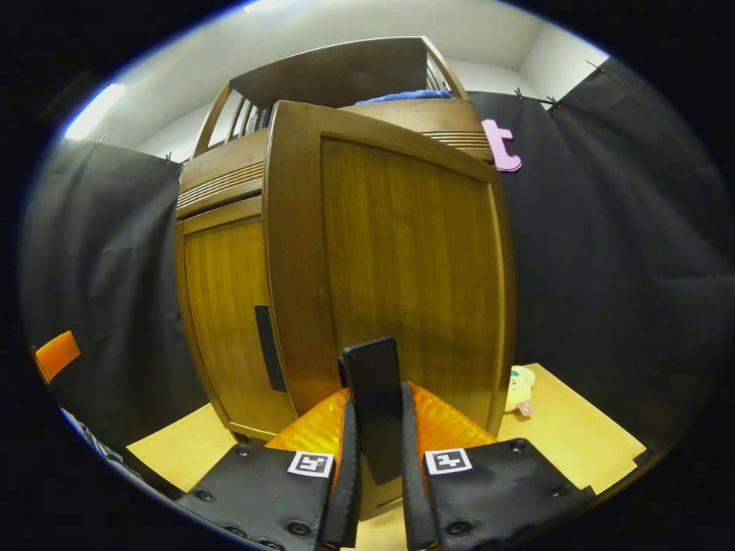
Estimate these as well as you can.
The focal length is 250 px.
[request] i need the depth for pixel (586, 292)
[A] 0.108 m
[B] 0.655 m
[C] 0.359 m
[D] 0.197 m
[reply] C
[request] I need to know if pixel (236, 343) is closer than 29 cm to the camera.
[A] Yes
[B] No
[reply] A
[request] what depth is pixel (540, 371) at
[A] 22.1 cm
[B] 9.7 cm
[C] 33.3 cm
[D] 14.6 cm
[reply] C
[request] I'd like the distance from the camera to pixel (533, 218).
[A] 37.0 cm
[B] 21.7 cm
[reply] A
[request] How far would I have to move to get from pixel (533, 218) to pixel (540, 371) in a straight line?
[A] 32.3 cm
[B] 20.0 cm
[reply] A
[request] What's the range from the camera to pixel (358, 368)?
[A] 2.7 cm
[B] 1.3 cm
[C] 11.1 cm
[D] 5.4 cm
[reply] C
